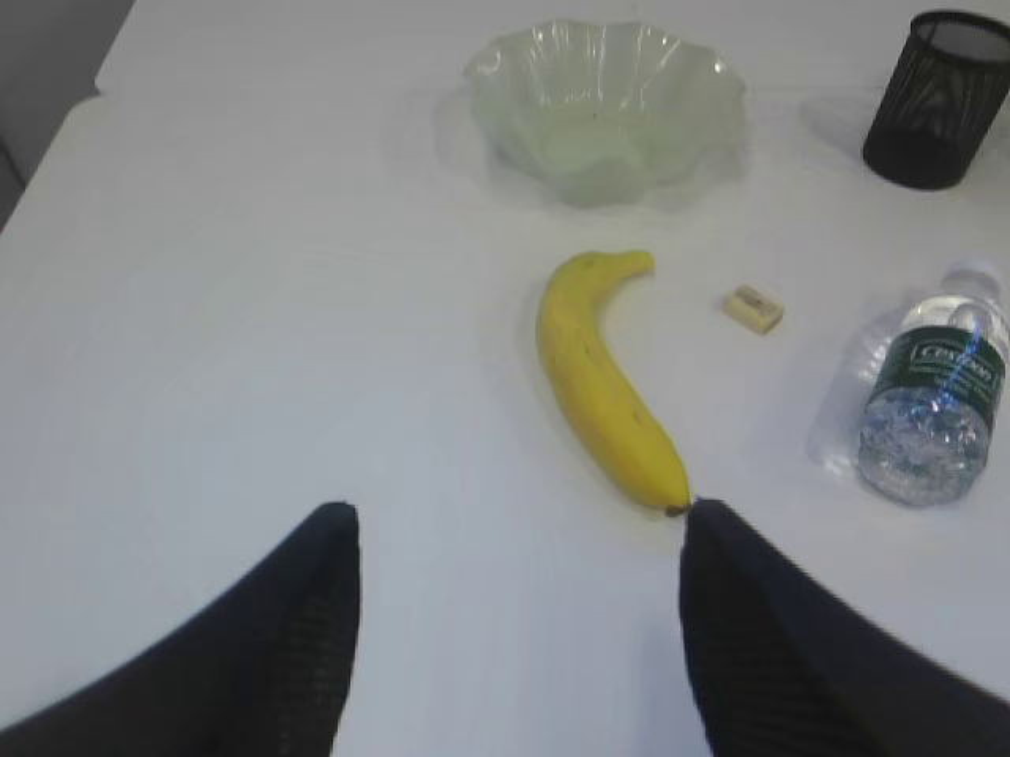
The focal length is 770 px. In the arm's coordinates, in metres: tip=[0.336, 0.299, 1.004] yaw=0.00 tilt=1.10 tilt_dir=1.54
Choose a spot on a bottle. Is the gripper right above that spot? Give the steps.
Bottle: at (935, 401)
Spot straight below the gripper: below the image
Error right in the image ≈ 0.218 m
Error up in the image ≈ 0.184 m
Image right, in the arm's axes = (cos(yaw), sin(yaw)) = (cos(0.00), sin(0.00)) = (1.000, 0.000)
Image up, in the arm's axes = (-sin(yaw), cos(yaw)) = (0.000, 1.000)
Move = error right × image right + error up × image up = 0.218 × (1.000, 0.000) + 0.184 × (0.000, 1.000) = (0.218, 0.184) m
Goal = tip + move = (0.336, 0.299) + (0.218, 0.184) = (0.554, 0.483) m
Distance to move = √(0.218² + 0.184²) = 0.285 m
Lined up (within 0.02 m)? 0.285 ≥ 0.02, so no
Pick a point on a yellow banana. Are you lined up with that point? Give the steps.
Yellow banana: at (602, 402)
Spot straight below the gripper: below the image
Error right in the image ≈ 0.060 m
Error up in the image ≈ 0.196 m
Image right, in the arm's axes = (cos(yaw), sin(yaw)) = (cos(0.00), sin(0.00)) = (1.000, 0.000)
Image up, in the arm's axes = (-sin(yaw), cos(yaw)) = (0.000, 1.000)
Move = error right × image right + error up × image up = 0.060 × (1.000, 0.000) + 0.196 × (0.000, 1.000) = (0.060, 0.196) m
Goal = tip + move = (0.336, 0.299) + (0.060, 0.196) = (0.396, 0.495) m
Distance to move = √(0.060² + 0.196²) = 0.205 m
Lined up (within 0.02 m)? 0.205 ≥ 0.02, so no
